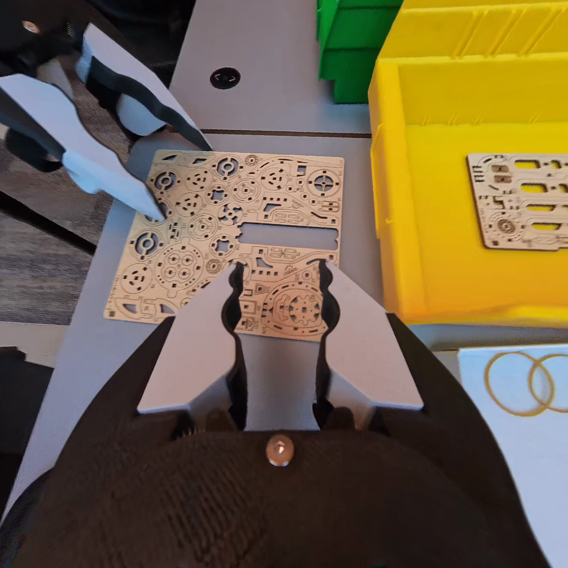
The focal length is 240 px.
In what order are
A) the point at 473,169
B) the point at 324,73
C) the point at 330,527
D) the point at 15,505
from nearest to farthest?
the point at 330,527
the point at 15,505
the point at 473,169
the point at 324,73

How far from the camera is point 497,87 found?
0.191 meters

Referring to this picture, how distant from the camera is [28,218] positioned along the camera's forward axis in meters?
0.465

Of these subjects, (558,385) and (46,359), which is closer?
(558,385)

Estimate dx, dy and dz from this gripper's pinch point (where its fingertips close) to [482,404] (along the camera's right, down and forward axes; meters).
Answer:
(0.134, 0.093, 0.005)

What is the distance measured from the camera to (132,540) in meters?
0.039

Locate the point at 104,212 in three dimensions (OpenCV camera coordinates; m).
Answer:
(-0.822, -0.327, 1.092)

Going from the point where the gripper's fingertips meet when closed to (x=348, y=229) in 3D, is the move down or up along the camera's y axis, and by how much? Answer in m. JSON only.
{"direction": "up", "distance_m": 0.033}

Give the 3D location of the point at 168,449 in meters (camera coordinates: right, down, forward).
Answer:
(-0.024, 0.035, 0.050)

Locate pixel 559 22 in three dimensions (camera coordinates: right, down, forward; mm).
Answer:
(180, -171, 156)

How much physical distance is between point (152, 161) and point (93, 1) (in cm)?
54.6

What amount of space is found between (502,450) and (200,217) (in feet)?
0.899

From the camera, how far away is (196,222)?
20.8 cm

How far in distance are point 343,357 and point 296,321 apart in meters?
0.105

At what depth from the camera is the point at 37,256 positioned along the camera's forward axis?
3.399ft

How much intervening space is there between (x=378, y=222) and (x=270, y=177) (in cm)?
10.8

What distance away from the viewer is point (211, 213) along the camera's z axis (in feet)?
0.690

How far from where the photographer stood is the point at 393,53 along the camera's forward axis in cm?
17.7

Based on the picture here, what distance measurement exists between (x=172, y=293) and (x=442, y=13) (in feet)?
0.881

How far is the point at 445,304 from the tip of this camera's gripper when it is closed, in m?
0.125

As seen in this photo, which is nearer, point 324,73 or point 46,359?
point 324,73

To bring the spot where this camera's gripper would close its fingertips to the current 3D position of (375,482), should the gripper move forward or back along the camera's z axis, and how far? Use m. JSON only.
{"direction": "back", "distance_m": 0.108}

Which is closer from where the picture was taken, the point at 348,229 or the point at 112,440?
the point at 112,440

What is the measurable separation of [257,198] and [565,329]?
0.253 metres

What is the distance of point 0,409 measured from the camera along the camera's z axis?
272 millimetres

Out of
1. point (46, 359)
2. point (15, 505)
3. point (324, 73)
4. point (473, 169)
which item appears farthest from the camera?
point (46, 359)

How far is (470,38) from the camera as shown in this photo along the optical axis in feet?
0.545
